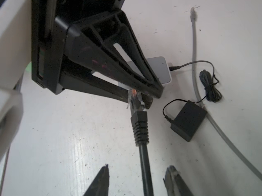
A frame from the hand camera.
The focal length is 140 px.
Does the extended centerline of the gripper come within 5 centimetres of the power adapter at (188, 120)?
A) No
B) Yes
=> A) No
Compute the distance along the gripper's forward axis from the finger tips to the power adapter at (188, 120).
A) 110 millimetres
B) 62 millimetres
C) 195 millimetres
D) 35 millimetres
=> A) 110 millimetres
